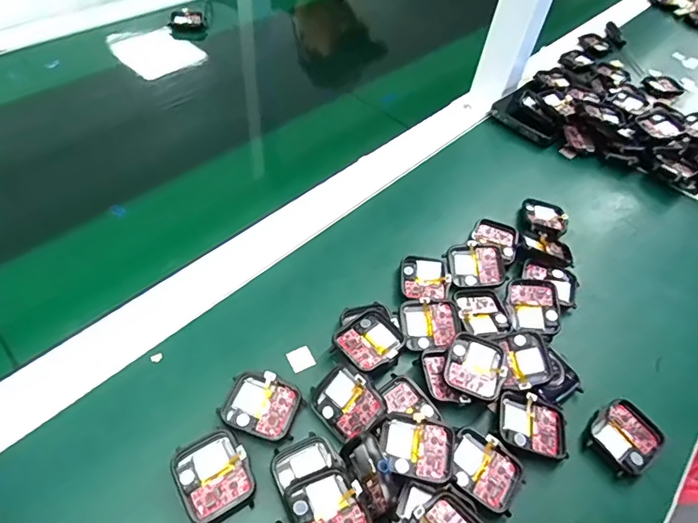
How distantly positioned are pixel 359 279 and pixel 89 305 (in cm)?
20.2

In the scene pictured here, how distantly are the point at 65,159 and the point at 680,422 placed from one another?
1117 mm

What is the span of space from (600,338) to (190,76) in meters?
0.979

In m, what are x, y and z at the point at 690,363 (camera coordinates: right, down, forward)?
(0.251, 0.075, 0.340)

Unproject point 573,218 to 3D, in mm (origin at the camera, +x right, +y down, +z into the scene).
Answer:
(203, -39, 417)

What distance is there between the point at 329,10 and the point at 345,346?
1.167 meters

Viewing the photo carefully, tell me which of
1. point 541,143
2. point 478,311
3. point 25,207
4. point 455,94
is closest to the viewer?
point 478,311

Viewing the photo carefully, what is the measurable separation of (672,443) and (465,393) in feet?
0.441

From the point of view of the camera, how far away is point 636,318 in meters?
0.363

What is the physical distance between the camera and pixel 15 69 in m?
0.867

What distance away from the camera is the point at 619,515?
270 mm

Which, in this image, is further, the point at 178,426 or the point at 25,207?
the point at 25,207

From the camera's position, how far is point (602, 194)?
1.487 ft

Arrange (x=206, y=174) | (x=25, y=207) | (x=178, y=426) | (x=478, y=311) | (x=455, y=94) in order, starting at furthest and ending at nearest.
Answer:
1. (x=25, y=207)
2. (x=455, y=94)
3. (x=206, y=174)
4. (x=478, y=311)
5. (x=178, y=426)

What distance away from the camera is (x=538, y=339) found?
311 mm

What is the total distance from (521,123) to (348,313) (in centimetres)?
30.9

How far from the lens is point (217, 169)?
44.0cm

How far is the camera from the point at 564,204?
1.410ft

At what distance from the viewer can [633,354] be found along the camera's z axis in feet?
1.124

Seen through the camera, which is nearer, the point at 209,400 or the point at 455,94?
the point at 209,400

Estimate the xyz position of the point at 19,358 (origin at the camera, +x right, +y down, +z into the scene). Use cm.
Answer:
(-21.7, 6.4, 29.8)

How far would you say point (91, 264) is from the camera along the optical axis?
0.353m

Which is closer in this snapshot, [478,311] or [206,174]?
[478,311]
